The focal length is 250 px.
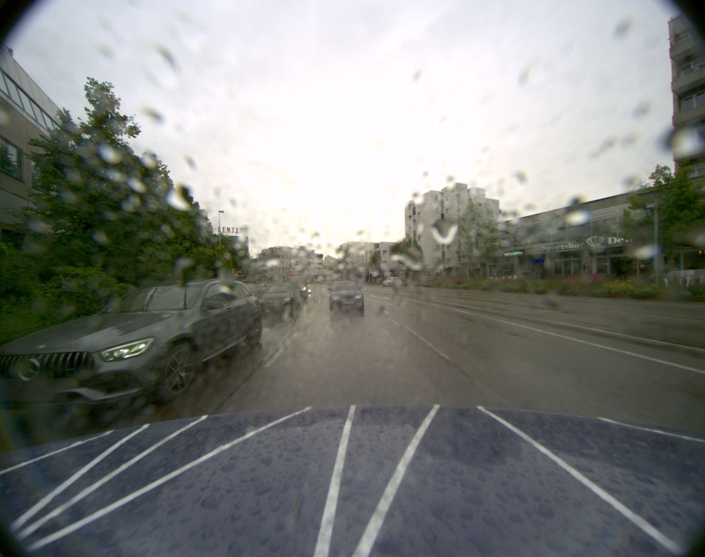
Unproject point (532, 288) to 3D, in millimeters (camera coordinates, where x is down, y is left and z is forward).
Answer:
(511, -11868, 16431)

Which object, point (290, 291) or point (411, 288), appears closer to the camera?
point (290, 291)

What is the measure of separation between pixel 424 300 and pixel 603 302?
8.49m

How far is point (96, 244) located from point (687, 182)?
36.6 meters

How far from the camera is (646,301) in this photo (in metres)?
11.2

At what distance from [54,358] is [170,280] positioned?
27.2ft

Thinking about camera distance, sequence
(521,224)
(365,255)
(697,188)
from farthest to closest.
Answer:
(365,255) > (521,224) > (697,188)

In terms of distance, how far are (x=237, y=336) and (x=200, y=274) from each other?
9.73 meters

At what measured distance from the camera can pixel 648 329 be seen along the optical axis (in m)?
6.64

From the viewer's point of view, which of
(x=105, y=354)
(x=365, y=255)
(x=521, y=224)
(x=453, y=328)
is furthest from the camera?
(x=365, y=255)

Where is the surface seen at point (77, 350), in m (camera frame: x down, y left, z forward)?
(0.79, 3.17, 2.83)

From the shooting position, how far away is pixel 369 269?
60.2 m

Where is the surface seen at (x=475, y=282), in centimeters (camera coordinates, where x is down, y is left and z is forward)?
(9, -1141, 2332)

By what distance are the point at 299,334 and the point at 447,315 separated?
587cm

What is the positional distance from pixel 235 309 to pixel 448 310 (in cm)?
905

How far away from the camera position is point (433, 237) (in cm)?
5393

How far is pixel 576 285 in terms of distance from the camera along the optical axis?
13938mm

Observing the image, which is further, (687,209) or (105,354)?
(687,209)

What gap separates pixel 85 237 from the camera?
11042 mm

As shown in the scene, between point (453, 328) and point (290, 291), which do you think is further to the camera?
point (290, 291)

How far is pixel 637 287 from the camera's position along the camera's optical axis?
12.3m

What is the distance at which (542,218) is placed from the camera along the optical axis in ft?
91.7

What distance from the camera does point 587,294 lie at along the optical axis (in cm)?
1335
